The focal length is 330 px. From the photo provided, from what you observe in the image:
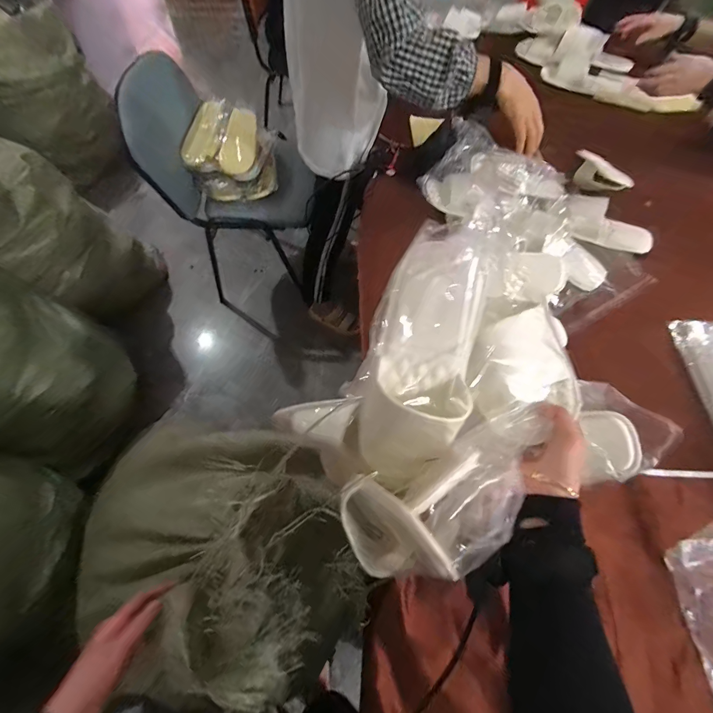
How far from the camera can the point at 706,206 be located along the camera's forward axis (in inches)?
30.67

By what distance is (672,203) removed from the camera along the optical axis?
2.621 ft

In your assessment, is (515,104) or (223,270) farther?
(223,270)

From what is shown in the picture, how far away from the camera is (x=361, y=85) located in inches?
29.07

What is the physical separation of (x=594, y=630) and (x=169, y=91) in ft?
4.987

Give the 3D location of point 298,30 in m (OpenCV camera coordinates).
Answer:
(-0.121, -0.683, 0.694)

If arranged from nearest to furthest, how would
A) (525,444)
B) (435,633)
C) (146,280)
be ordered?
(525,444) < (435,633) < (146,280)

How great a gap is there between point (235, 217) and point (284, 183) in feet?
0.755

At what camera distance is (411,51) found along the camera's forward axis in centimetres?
56.5

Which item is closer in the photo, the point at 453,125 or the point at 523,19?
the point at 453,125

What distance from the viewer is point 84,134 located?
175.4 cm

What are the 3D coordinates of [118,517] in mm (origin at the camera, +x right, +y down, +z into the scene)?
(-564, 381, 786)

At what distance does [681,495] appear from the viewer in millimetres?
511

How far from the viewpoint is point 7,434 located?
2.966ft

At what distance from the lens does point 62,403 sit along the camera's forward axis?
977 mm

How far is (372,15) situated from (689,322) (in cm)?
79.5

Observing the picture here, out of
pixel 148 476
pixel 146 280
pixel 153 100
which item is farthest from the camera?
pixel 146 280

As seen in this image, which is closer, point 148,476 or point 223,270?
point 148,476

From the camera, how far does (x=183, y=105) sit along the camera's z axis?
1.095 meters

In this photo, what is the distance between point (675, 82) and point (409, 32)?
0.821 m

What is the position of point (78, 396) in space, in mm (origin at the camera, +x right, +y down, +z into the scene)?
(-842, 121, 1005)

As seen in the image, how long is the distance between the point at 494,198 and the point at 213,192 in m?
0.903

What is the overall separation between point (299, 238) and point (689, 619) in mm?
1817
